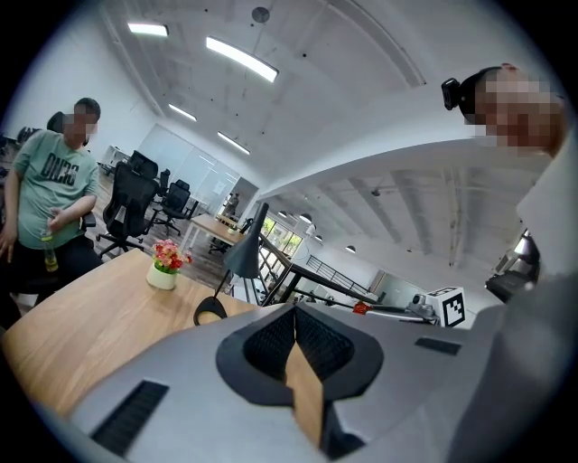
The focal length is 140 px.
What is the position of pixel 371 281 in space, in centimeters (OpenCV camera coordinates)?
(361.3, 217.3, 538.4)

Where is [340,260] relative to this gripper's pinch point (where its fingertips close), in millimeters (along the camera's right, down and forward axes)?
(2541, 1361, 6502)

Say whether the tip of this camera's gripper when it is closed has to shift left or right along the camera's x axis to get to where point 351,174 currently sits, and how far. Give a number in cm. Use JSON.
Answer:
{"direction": "right", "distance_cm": 65.7}

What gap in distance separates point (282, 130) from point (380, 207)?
3590 mm

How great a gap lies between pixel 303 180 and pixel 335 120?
1.48 metres

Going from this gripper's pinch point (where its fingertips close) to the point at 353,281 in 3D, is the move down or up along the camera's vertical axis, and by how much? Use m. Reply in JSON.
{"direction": "down", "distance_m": 2.238}

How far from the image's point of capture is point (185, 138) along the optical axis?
11.845 ft

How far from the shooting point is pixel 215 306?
1.699ft

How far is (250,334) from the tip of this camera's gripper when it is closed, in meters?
0.06

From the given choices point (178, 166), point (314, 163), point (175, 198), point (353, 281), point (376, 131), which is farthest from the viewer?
point (353, 281)

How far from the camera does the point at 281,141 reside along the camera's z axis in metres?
3.71

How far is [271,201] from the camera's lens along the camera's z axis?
654.7 centimetres

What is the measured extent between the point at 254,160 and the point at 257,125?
5.347 feet

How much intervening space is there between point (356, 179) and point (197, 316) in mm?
3989

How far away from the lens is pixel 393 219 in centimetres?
366.0

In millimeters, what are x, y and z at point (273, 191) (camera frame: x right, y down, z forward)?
(-491, -1179, 3732)

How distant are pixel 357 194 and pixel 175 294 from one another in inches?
172.45

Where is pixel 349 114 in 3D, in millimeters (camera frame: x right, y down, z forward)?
(1033, -2103, 1852)

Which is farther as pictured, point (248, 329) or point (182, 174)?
point (182, 174)

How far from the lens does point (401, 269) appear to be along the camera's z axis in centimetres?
453.2

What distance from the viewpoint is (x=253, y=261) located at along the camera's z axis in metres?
0.45

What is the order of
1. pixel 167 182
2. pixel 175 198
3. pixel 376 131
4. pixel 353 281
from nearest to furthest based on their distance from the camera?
1. pixel 376 131
2. pixel 175 198
3. pixel 167 182
4. pixel 353 281

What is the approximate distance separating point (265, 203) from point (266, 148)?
4.94m

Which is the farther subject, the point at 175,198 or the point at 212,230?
the point at 175,198

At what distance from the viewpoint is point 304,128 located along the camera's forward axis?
2.78 meters

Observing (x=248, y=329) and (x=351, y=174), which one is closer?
(x=248, y=329)

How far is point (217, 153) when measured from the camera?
4.23 m
